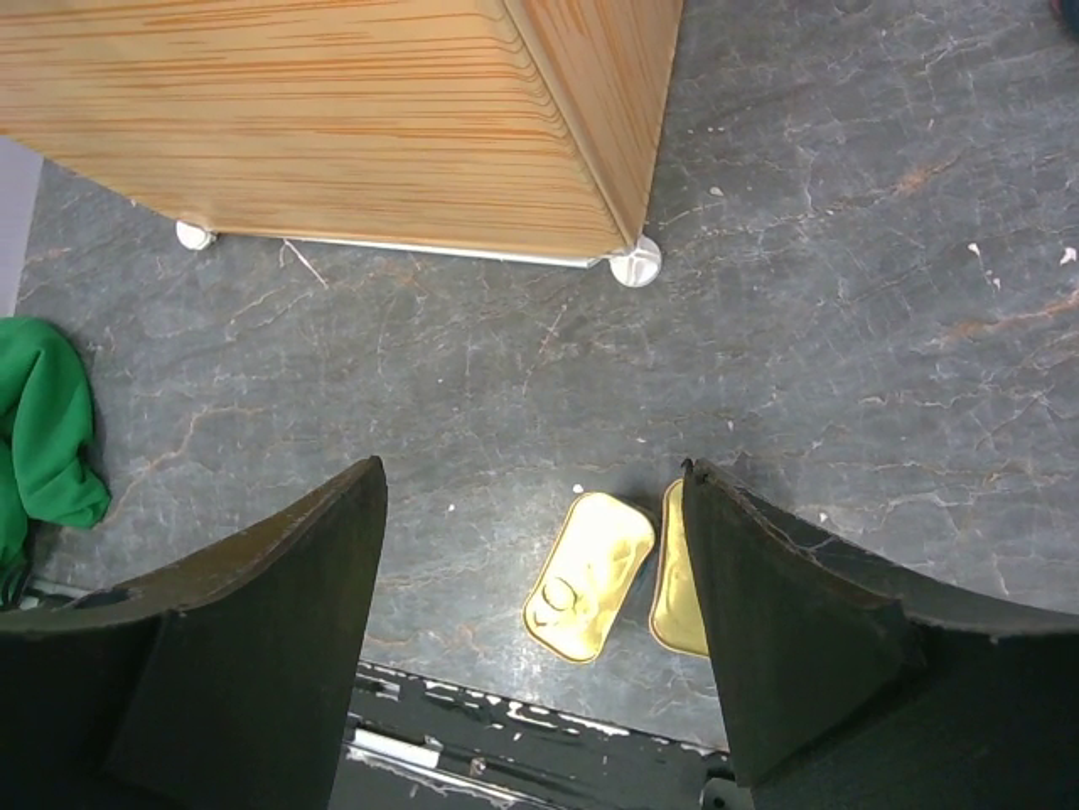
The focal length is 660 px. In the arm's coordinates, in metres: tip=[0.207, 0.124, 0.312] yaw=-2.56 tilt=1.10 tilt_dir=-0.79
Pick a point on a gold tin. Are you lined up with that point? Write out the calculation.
Gold tin: pixel (604, 540)
Going straight down, the gripper lands at: (696, 507)
Offset right in the image ≈ -0.051 m
Offset up in the image ≈ -0.021 m
Image right, in the arm's axes = (cos(yaw), sin(yaw)) = (cos(-2.56), sin(-2.56)) = (-0.836, -0.549)
Image up, in the arm's axes = (-sin(yaw), cos(yaw)) = (0.549, -0.836)
Move = offset right × image right + offset up × image up = -0.051 × (-0.836, -0.549) + (-0.021) × (0.549, -0.836) = (0.031, 0.046) m
Target = tip + move = (0.207, 0.124) + (0.031, 0.046) = (0.238, 0.170) m
Length of the move = √(0.031² + 0.046²) = 0.055 m
Lined up (within 0.02 m)? 0.055 ≥ 0.02, so no
